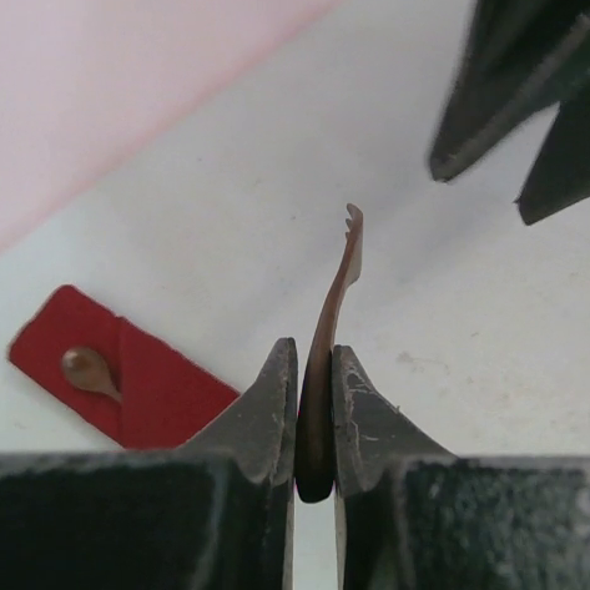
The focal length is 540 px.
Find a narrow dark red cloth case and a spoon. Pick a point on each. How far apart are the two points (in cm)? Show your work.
Narrow dark red cloth case: pixel (176, 397), depth ≈ 42.7 cm
Spoon: pixel (85, 368), depth ≈ 46.1 cm
Offset across the image ≈ 9.1 cm
Depth offset = 46.1 - 42.7 = 3.4 cm
Total distance = √(offset across the image² + depth offset²) = √(9.1² + 3.4²) = 9.7 cm
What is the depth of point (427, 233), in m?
0.470
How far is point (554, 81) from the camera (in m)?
0.168
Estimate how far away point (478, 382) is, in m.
0.390
